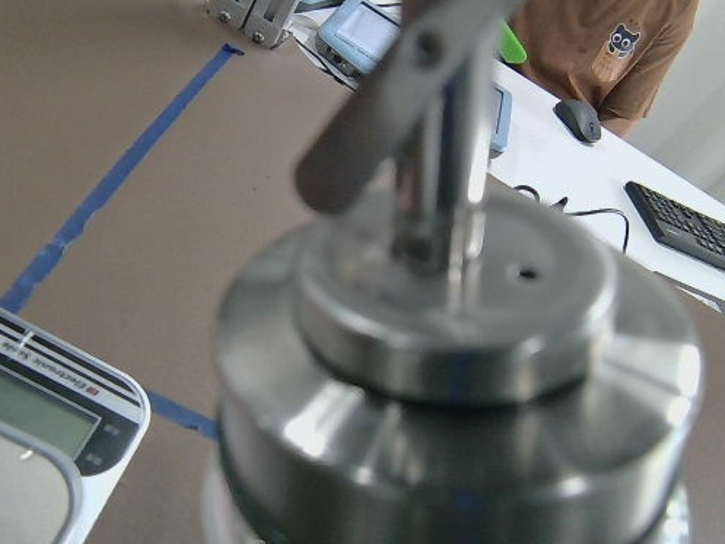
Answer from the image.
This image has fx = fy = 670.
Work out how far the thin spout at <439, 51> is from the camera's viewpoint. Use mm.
107 millimetres.
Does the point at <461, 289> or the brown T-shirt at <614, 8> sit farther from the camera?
The brown T-shirt at <614, 8>.
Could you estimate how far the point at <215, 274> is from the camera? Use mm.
376 millimetres.
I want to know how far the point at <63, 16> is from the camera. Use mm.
466 millimetres.
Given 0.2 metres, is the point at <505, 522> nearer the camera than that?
Yes.
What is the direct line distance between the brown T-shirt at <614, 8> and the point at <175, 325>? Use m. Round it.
1.31 metres.
